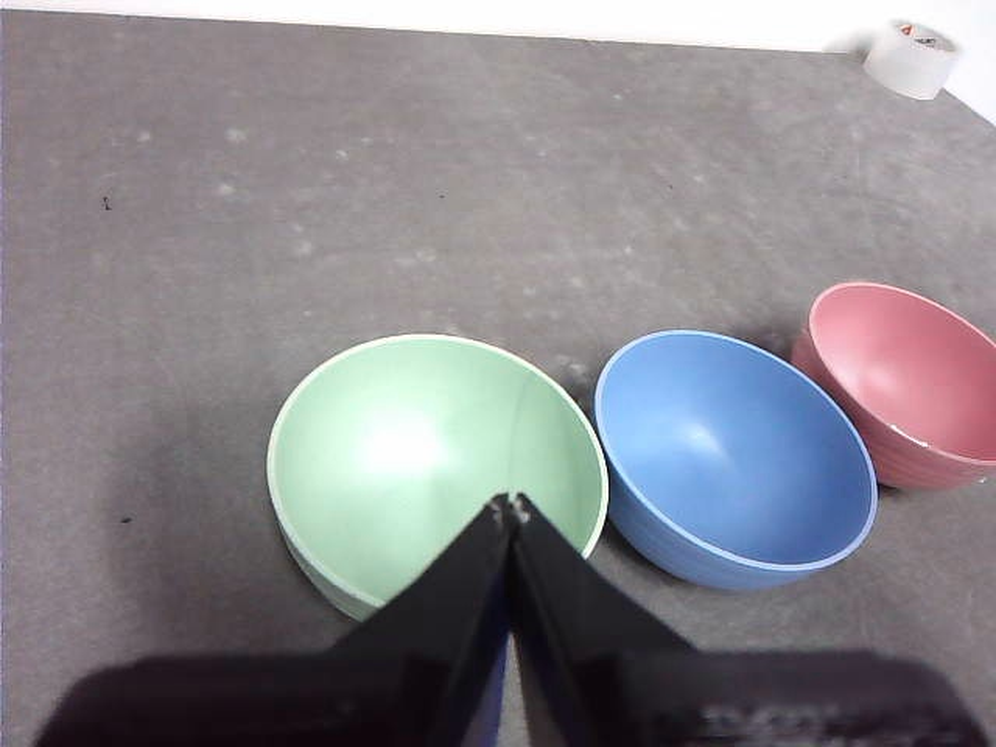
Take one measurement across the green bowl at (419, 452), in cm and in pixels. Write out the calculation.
Physical size ≈ 14.8 cm
Opposite edges: (273, 507), (586, 417)
Size in pixels = √((586 - 273)² + (507 - 417)²) = 326 px
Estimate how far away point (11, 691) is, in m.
0.284
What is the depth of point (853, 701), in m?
0.053
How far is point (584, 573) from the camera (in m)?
0.098
